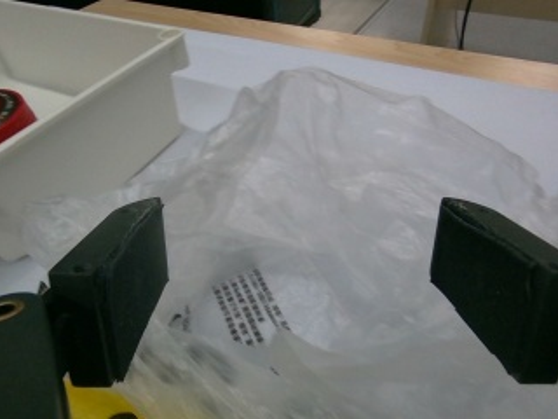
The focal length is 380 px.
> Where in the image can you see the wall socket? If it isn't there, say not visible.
not visible
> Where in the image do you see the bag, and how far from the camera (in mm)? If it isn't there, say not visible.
(346, 175), 254 mm
